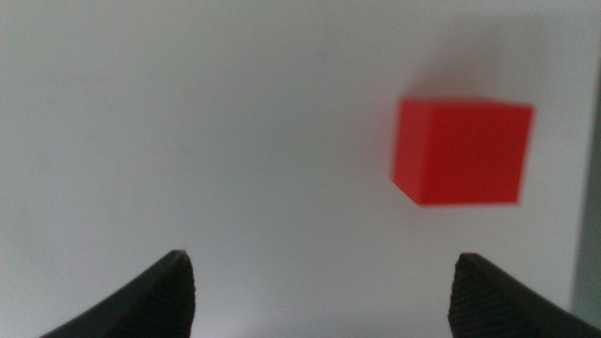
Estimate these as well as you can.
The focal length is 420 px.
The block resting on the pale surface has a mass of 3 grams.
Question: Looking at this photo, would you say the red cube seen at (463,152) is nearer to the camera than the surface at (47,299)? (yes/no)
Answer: Yes

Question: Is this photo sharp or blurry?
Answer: Blurry

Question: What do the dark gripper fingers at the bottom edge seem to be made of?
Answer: They seem to be made of black plastic or rubber.

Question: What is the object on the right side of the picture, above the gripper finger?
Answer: A red cube

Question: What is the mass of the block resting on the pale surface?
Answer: 3 grams

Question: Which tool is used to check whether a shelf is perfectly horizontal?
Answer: A spirit level

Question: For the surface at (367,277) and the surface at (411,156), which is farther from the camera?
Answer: The surface at (367,277)

